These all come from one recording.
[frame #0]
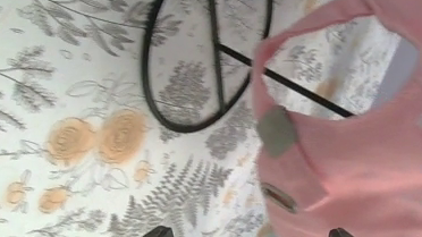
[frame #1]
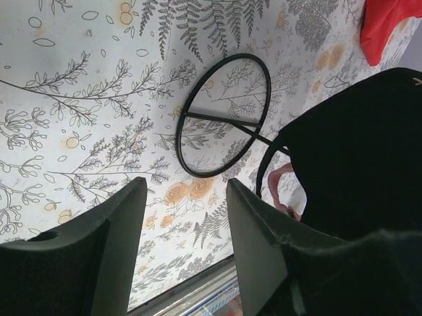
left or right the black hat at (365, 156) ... Right
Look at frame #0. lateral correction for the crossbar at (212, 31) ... Left
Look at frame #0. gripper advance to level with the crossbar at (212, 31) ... 204 millimeters
